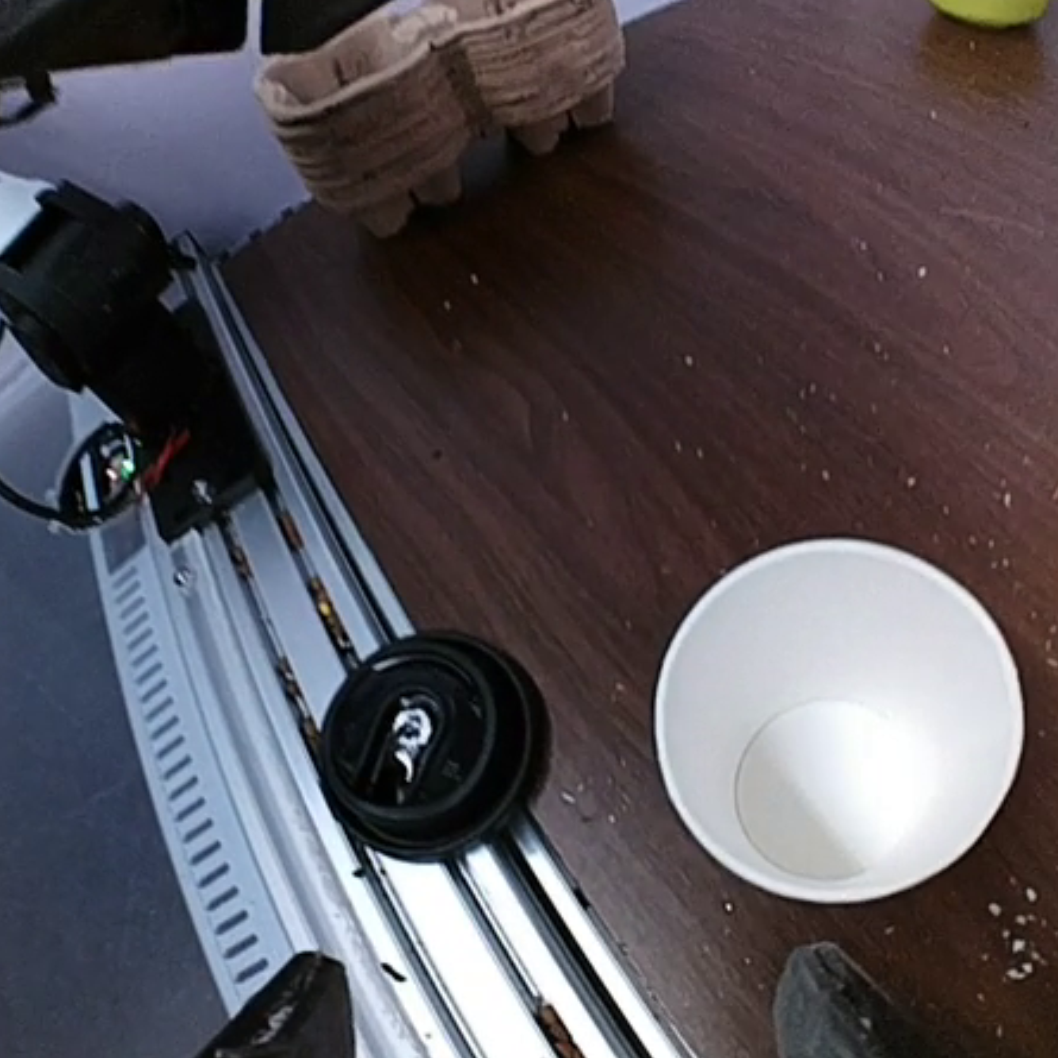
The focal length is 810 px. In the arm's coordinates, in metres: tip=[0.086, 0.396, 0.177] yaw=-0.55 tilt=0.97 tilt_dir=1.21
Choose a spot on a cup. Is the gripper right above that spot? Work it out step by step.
Cup: at (842, 716)
Where the gripper would land: (704, 987)
Error right in the image ~ 0.054 m
Error up in the image ~ 0.084 m
Image right, in the arm's axes = (cos(yaw), sin(yaw)) = (cos(-0.55), sin(-0.55)) = (0.853, -0.523)
Image up, in the arm's axes = (-sin(yaw), cos(yaw)) = (0.523, 0.853)
Move = error right * image right + error up * image up = 0.054 * (0.853, -0.523) + 0.084 * (0.523, 0.853) = (0.090, 0.043) m
Goal = tip + move = (0.086, 0.396) + (0.090, 0.043) = (0.176, 0.439) m
Distance to move = sqrt(0.090**2 + 0.043**2) = 0.100 m
Lined up (within 0.02 m)? 0.100 >= 0.02, so no
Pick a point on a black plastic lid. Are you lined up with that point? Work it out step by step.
Black plastic lid: at (431, 757)
Where the gripper would land: (704, 987)
Error right in the image ~ -0.088 m
Error up in the image ~ 0.083 m
Image right, in the arm's axes = (cos(yaw), sin(yaw)) = (cos(-0.55), sin(-0.55)) = (0.853, -0.523)
Image up, in the arm's axes = (-sin(yaw), cos(yaw)) = (0.523, 0.853)
Move = error right * image right + error up * image up = -0.088 * (0.853, -0.523) + 0.083 * (0.523, 0.853) = (-0.032, 0.117) m
Goal = tip + move = (0.086, 0.396) + (-0.032, 0.117) = (0.054, 0.513) m
Distance to move = sqrt((-0.032)**2 + 0.117**2) = 0.121 m
Lined up (within 0.02 m)? 0.121 >= 0.02, so no
